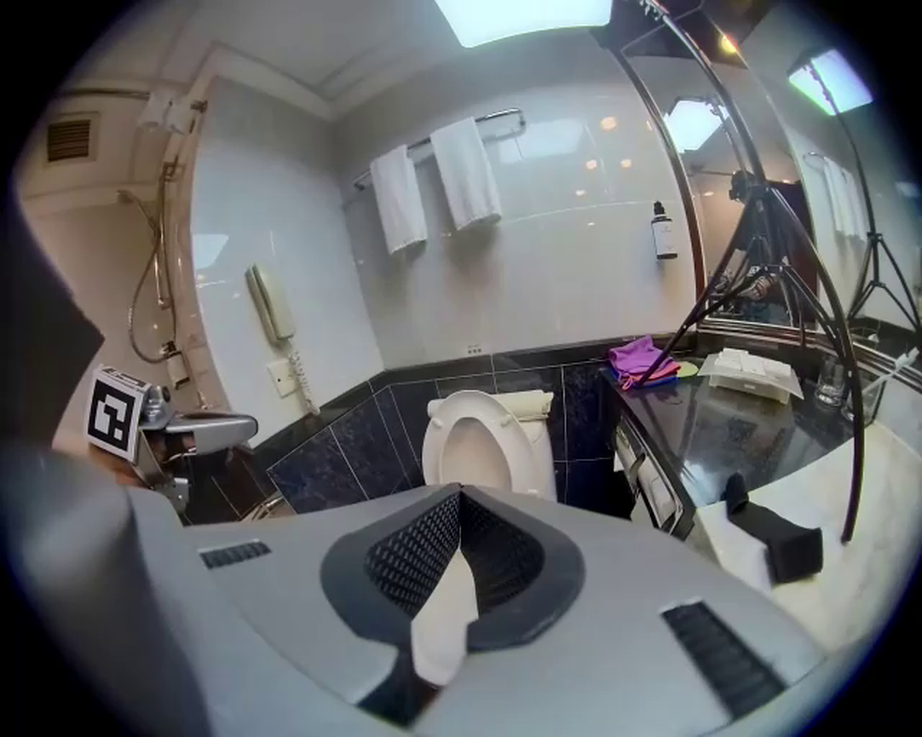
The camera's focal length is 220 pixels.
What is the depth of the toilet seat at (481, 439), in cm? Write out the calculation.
Physical size: about 31.4 cm
Endpoints: (425, 435), (530, 444)
Size in pixels = sqrt((530 - 425)^2 + (444 - 435)^2) = 105 px
Distance = focal length * physical size / size in pixels = 220 * 31.4 / 105 = 65.8 cm
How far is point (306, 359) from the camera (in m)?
0.567
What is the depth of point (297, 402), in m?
0.525
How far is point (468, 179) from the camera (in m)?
0.472
